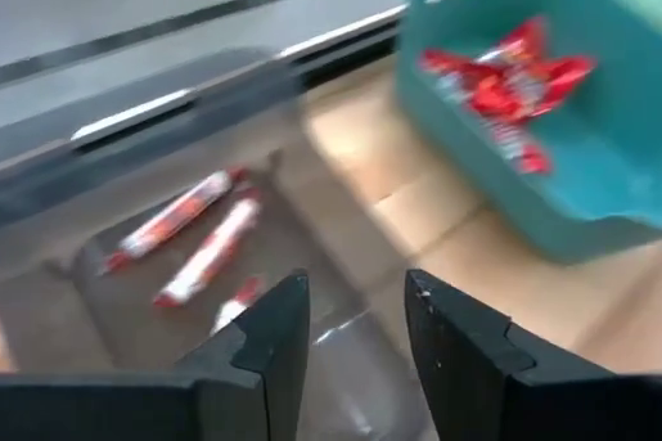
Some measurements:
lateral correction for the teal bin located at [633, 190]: Right.
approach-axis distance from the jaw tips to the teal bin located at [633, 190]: 7 inches.
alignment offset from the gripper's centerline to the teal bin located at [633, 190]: 8 inches to the right / 1 inch down.
